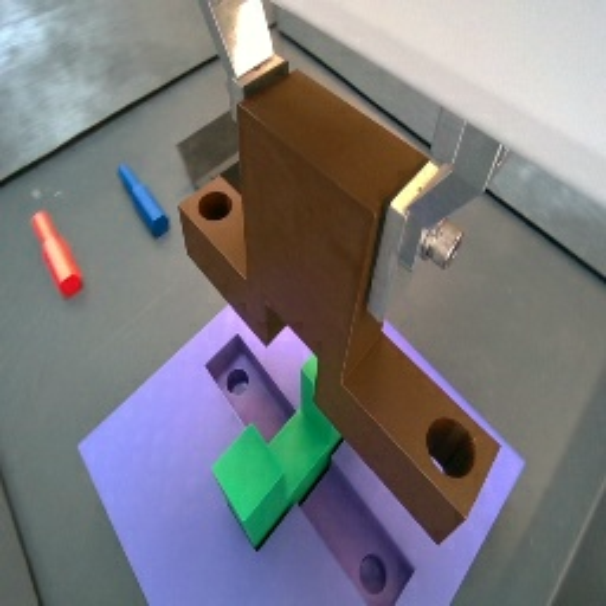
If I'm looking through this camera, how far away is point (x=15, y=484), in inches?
12.3
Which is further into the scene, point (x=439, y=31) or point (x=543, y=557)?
point (x=543, y=557)
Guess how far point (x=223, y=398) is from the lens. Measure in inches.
11.2
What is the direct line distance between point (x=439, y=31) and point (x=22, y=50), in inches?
23.7
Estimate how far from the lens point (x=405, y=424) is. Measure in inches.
6.2
